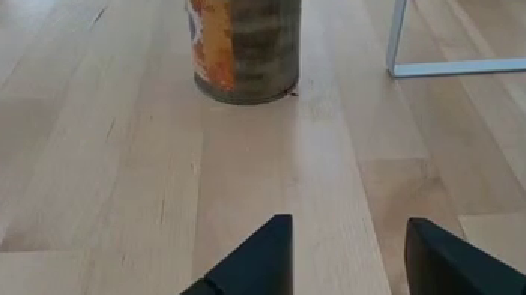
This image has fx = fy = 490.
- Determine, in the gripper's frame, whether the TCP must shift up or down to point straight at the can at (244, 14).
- Move the gripper up.
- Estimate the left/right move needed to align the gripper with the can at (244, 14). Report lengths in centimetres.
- Roughly 5.0 cm left.
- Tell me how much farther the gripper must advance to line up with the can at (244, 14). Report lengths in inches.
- 8.5 in in the pointing direction.
